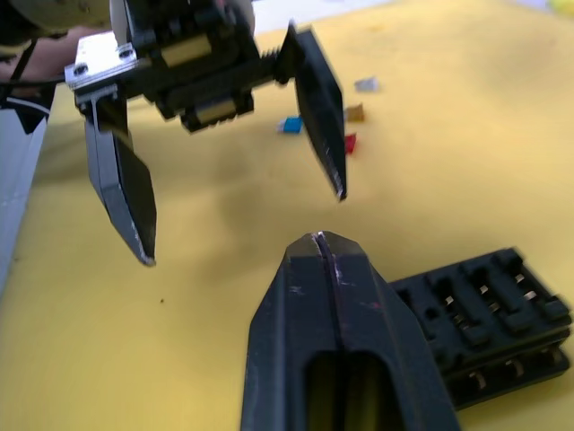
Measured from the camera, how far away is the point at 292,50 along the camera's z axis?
0.150 m

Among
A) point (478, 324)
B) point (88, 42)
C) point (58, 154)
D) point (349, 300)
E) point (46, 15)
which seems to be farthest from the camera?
point (58, 154)

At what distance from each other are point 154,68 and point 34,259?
0.128 meters

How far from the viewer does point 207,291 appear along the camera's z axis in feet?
0.539

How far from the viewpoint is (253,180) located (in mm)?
217

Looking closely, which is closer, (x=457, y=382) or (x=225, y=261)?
(x=457, y=382)

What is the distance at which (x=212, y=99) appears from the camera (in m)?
0.164

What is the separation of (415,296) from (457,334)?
0.018 meters

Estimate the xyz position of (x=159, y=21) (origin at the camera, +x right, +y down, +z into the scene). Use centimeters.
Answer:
(-4.9, -7.3, 13.2)

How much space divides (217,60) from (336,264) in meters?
0.115

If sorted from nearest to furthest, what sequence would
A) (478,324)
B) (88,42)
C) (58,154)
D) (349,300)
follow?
(349,300) → (478,324) → (88,42) → (58,154)

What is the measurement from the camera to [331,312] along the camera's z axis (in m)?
0.063

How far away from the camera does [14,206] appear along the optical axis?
0.224m

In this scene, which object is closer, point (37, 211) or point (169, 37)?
point (169, 37)

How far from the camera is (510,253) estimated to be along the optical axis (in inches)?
5.25

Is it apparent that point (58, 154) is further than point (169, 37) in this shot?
Yes

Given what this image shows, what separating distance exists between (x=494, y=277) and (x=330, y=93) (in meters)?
0.094

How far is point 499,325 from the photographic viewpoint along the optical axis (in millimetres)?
120

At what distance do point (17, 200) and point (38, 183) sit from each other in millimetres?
17

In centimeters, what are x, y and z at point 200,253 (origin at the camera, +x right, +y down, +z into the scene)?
(-4.5, 2.1, 18.0)

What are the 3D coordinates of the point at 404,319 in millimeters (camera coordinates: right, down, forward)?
(21, 20, 65)

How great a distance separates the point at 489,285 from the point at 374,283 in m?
0.084

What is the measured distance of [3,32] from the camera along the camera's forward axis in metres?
0.212
